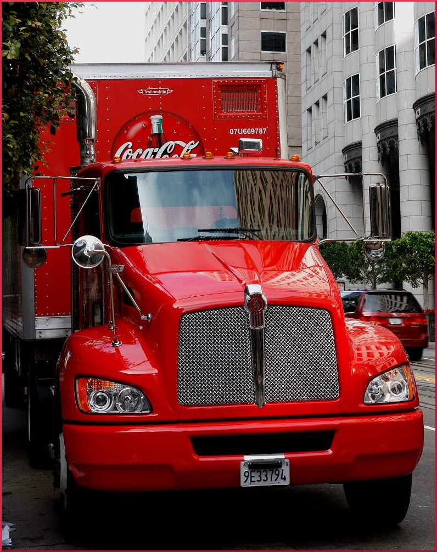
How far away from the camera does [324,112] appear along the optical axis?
185 feet

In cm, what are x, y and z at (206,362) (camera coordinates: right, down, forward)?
(-8, 53, 539)

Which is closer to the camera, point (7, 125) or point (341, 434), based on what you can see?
point (341, 434)

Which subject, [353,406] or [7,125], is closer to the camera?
[353,406]

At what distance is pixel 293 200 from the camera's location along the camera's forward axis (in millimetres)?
6887

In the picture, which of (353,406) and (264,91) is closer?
(353,406)

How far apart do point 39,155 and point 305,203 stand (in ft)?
10.2

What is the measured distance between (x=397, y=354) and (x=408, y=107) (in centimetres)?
3839

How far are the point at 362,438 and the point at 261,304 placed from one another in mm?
1036

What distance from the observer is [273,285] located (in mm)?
5668

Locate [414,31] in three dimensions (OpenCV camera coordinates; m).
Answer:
(8.79, -10.96, 39.38)

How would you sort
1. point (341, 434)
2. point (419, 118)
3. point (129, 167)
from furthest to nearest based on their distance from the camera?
point (419, 118) > point (129, 167) > point (341, 434)

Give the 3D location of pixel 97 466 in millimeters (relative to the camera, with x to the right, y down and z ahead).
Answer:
(-714, 1122, 5184)

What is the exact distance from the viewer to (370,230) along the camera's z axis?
7184mm

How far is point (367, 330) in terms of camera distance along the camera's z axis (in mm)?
6176

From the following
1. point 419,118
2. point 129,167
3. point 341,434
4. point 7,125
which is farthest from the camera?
point 419,118

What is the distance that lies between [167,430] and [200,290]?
0.93 metres

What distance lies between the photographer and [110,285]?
19.6 ft

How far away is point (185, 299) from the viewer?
553 cm

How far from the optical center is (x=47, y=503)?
278 inches

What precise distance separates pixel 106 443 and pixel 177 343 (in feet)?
2.43

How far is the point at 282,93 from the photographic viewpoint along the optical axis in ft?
29.9

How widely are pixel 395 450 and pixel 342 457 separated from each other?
350 mm
